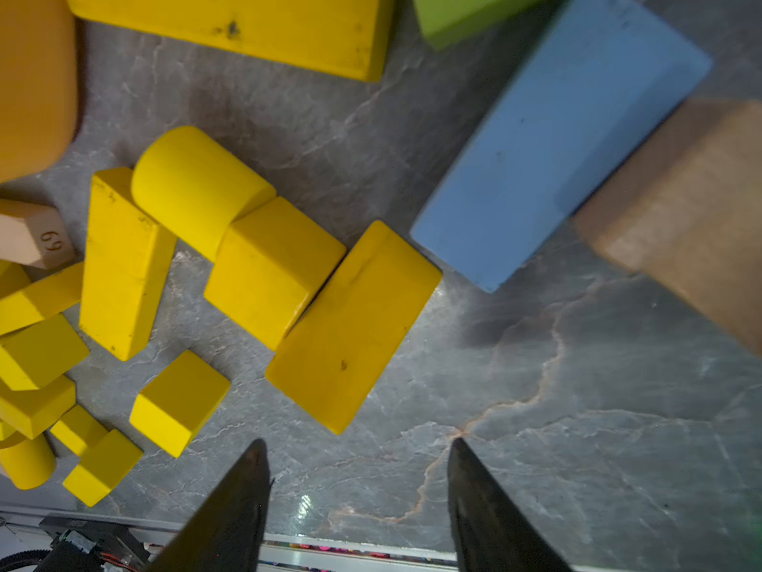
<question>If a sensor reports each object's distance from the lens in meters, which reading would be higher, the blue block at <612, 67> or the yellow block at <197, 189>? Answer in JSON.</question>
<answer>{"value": "the yellow block"}</answer>
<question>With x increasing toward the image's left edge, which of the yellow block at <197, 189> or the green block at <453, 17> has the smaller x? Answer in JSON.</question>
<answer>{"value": "the green block"}</answer>
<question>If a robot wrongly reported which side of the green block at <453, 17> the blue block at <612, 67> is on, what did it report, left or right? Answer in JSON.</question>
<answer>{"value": "left"}</answer>
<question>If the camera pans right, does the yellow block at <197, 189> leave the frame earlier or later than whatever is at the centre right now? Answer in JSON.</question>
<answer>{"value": "earlier"}</answer>
